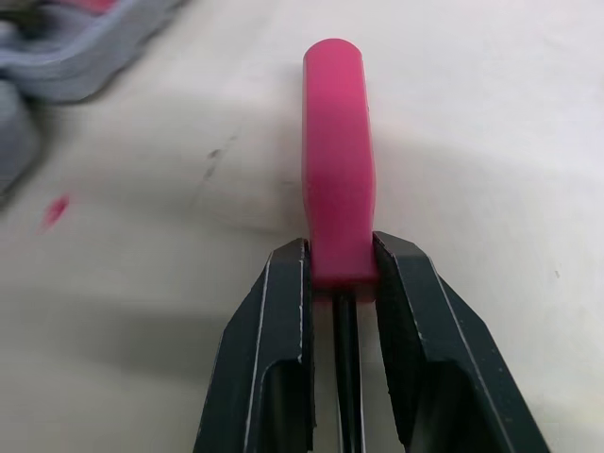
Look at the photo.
- more remote of the point at <398, 415> and the point at <179, 256>: the point at <179, 256>
- more remote of the point at <264, 101> and the point at <84, 377>: the point at <264, 101>
- more remote of the point at <230, 80> and the point at <558, 276>: the point at <230, 80>
- estimated depth of the point at <119, 412>: 8.6 centimetres
